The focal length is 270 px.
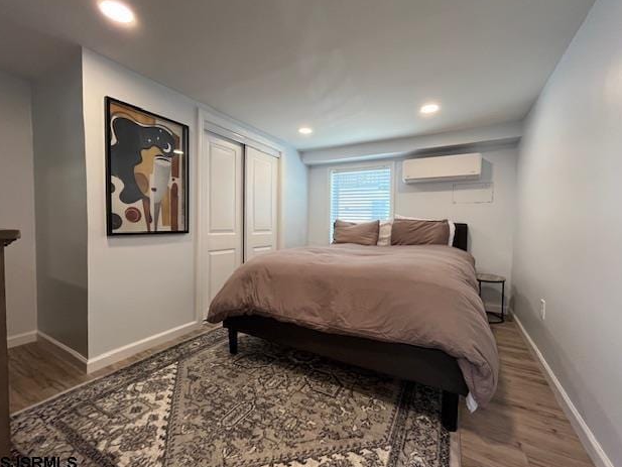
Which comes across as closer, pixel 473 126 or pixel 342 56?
pixel 342 56

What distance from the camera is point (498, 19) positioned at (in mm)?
1493

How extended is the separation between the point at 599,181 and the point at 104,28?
2812 millimetres

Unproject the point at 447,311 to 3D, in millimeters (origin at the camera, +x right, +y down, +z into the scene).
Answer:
(676, 385, 1338)

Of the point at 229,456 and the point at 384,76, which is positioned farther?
the point at 384,76

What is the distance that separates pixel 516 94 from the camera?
7.73ft

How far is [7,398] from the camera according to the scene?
0.83 meters

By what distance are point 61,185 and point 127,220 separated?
578mm

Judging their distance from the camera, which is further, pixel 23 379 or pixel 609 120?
pixel 23 379

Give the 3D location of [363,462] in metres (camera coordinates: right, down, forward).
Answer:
(0.23, 0.98, 1.17)

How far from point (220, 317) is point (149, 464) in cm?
94

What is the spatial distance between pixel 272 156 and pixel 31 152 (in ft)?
7.83

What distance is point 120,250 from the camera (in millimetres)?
2066

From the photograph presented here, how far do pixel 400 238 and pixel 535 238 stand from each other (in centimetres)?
131

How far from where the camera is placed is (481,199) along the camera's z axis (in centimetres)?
338

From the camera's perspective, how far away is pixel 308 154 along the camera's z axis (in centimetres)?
431

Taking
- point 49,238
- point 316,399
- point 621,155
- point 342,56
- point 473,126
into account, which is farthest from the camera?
point 473,126

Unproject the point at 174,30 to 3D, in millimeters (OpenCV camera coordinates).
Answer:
(-829, -1235, 1643)

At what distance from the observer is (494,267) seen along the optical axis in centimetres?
333

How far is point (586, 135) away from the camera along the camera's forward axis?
1.40m

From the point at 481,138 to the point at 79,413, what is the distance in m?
4.16

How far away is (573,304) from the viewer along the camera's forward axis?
1475 millimetres

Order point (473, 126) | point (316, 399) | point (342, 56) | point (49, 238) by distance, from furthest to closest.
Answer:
point (473, 126)
point (49, 238)
point (342, 56)
point (316, 399)
